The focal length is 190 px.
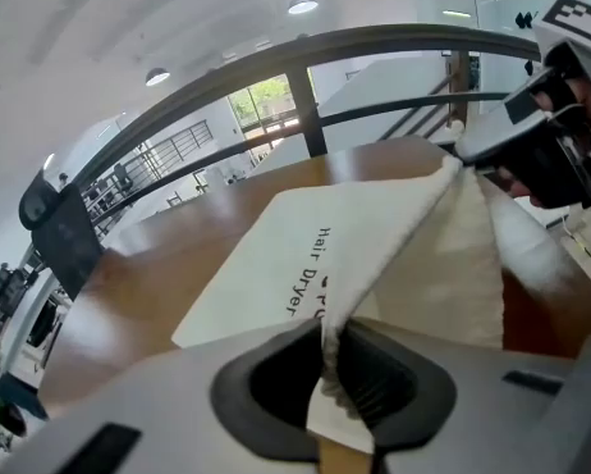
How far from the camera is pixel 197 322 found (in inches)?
8.32

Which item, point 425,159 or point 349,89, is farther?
point 349,89

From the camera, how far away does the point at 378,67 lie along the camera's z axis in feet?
4.506

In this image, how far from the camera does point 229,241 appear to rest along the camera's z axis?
1.018 ft

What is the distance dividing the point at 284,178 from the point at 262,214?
5.08 inches

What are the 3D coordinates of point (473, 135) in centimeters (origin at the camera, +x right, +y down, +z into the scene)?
(13.0, -7.6, 9.5)

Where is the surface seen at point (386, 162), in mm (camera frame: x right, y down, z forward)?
(176, -147, 333)

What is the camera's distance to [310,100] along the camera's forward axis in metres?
0.465

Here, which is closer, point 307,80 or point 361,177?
point 361,177

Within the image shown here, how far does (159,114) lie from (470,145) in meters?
0.728

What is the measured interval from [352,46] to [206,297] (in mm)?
616

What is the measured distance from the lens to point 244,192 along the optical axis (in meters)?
0.432

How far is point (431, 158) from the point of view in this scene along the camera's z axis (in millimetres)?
295

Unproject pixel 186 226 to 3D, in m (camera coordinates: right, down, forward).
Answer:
(-0.247, -0.022, 0.417)

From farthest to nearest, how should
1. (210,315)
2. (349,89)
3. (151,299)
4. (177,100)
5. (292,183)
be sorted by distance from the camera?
(349,89) → (177,100) → (292,183) → (151,299) → (210,315)

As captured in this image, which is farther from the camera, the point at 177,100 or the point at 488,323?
the point at 177,100

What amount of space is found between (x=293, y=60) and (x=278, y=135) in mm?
213

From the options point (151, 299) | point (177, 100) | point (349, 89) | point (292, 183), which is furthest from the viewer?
point (349, 89)

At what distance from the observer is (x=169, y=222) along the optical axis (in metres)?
0.476

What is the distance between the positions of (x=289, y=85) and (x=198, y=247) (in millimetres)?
464

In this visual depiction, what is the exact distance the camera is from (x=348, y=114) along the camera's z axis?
19.47 inches

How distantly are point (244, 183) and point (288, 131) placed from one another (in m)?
0.215

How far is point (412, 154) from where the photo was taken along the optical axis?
324mm
